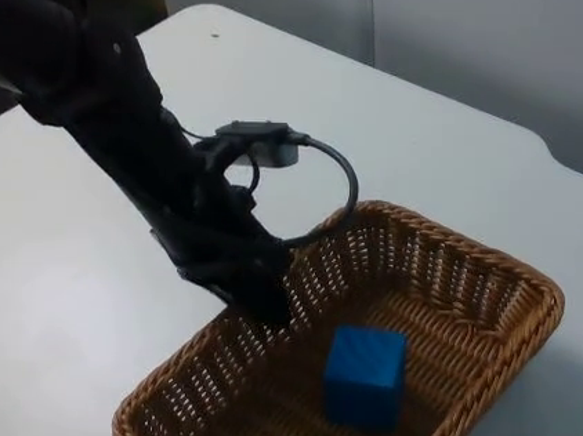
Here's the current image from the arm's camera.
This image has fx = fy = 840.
**Suppose the basket located at (509,320) and a cup placed at the exact middle of the image trade positions. Which way does the basket located at (509,320) travel, left or right?**
Left

**Moving the basket located at (509,320) which way, right or left, would make it more off-centre in the picture?**
Right

